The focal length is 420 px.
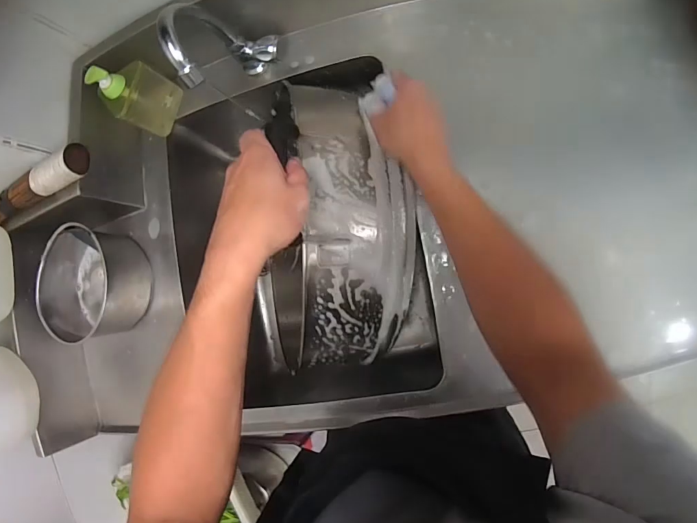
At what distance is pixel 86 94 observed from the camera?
0.504 m

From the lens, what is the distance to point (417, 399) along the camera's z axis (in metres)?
0.506

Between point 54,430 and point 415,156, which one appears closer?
point 415,156

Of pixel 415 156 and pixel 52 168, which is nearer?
pixel 415 156

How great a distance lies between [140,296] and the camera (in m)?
0.587

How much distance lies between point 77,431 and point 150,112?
55.5 cm

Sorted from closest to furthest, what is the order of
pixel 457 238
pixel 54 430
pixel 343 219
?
pixel 457 238 < pixel 343 219 < pixel 54 430

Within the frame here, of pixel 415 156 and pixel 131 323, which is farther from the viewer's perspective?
pixel 131 323

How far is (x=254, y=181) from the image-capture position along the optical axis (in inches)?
11.96

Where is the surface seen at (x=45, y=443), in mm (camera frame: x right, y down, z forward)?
(-503, 291, 516)

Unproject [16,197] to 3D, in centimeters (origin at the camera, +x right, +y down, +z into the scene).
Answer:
(-47.3, -10.1, 46.4)

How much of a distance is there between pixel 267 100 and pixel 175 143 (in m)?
0.164

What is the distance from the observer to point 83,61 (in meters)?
0.491

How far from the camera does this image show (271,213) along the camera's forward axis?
0.299 m

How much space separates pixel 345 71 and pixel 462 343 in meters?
0.414

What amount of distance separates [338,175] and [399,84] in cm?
11.9

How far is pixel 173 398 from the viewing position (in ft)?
0.891

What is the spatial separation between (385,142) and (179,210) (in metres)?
0.366

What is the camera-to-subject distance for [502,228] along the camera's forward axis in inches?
12.84

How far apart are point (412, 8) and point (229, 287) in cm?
49.7

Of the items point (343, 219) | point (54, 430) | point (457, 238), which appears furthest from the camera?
point (54, 430)

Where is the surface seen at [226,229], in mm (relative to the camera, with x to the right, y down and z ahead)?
(-87, -24, 296)

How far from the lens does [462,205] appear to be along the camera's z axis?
345mm
